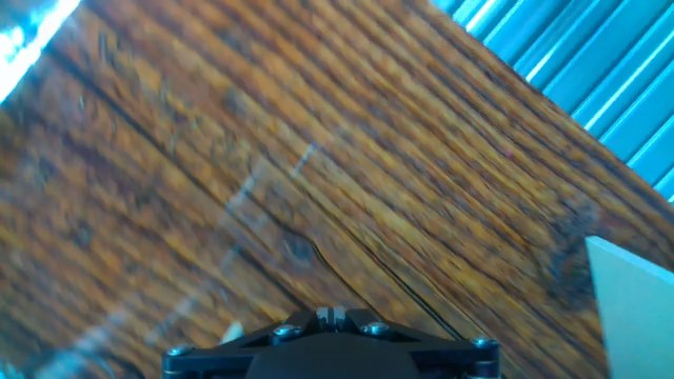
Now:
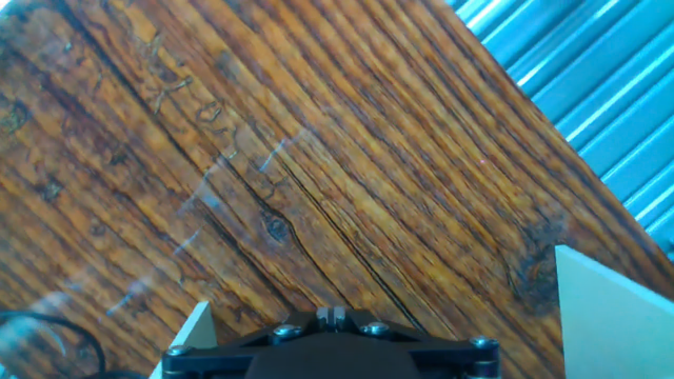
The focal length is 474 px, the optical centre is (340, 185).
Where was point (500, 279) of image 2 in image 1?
[532, 277]
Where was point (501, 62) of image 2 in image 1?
[506, 59]
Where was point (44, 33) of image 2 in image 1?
[58, 94]
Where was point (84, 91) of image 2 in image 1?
[102, 141]
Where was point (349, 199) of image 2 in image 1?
[368, 213]
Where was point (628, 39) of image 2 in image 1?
[637, 17]
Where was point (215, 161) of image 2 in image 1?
[234, 192]
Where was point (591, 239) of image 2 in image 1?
[624, 227]
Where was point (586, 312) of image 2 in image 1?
[623, 304]
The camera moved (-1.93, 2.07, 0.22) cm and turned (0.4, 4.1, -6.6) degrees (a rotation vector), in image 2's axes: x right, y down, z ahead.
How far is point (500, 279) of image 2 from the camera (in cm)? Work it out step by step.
Same point in image 1: (532, 277)
Lens distortion: small
With the camera's turn undone = (532, 277) rotated by (-0.4, -4.1, 6.6) degrees = (482, 297)
Parallax in x = 482 - 500 = -18 px
Pixels from centre = 482 - 340 = 142 px
Depth = (focal length × move right - pixels from centre × move ahead) / parallax = (474 × (-1.93) - 142 × 0.22) / (-18) = (-914.82 - 31.24) / (-18) = -946.06 / (-18) = 52.6 cm
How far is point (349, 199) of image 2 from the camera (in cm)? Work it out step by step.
Same point in image 1: (368, 213)
Lens distortion: small
With the camera's turn undone = (368, 213) rotated by (-0.4, -4.1, 6.6) degrees = (331, 217)
Parallax in x = 331 - 349 = -18 px
Pixels from centre = 331 - 340 = -9 px
Depth = (focal length × move right - pixels from centre × move ahead) / parallax = (474 × (-1.93) - (-9) × 0.22) / (-18) = (-914.82 - (-1.98)) / (-18) = -912.84 / (-18) = 50.7 cm
